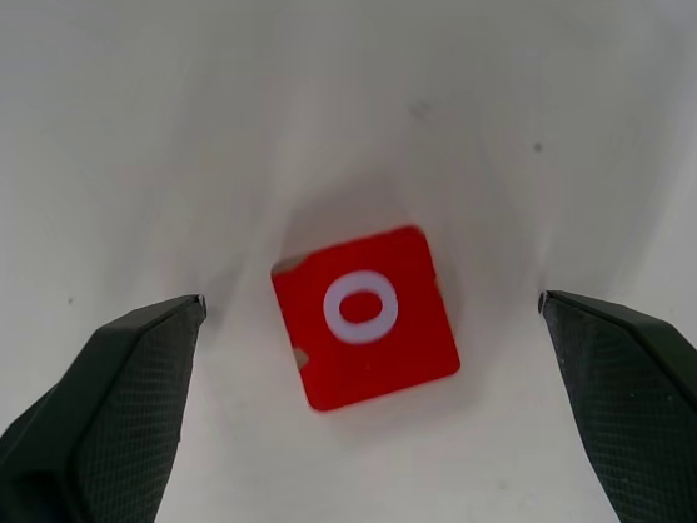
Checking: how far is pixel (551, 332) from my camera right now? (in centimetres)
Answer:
9.7
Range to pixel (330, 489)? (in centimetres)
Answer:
10.7
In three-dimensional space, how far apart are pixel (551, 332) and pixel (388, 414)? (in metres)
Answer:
0.038
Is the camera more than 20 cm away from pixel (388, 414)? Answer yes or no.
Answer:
No
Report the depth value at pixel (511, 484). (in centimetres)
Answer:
10.5
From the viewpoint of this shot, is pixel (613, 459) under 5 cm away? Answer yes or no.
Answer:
No
